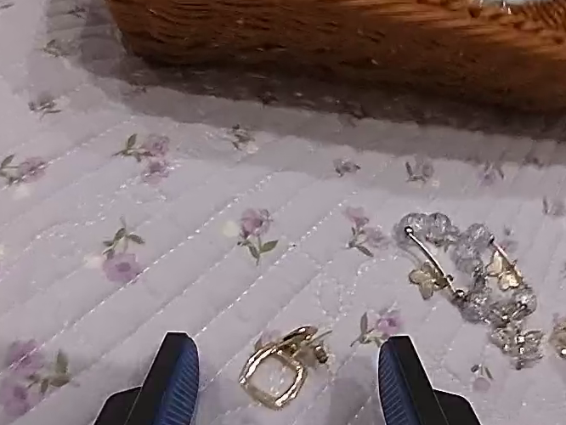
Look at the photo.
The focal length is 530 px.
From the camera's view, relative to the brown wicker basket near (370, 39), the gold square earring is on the left.
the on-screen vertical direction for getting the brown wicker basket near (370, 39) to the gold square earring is down
